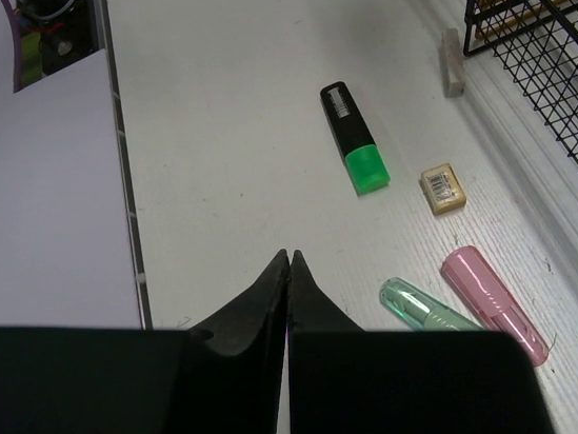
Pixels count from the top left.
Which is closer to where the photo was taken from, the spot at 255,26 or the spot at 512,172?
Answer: The spot at 512,172 is closest.
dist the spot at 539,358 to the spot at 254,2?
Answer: My estimate is 41.5 centimetres.
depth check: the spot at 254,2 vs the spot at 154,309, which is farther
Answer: The spot at 254,2, I'd say.
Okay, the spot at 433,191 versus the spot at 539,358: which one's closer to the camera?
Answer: The spot at 539,358 is the nearer one.
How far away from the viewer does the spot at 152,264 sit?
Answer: 36.2 centimetres from the camera.
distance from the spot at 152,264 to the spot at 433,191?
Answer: Best guess: 24.1 centimetres.
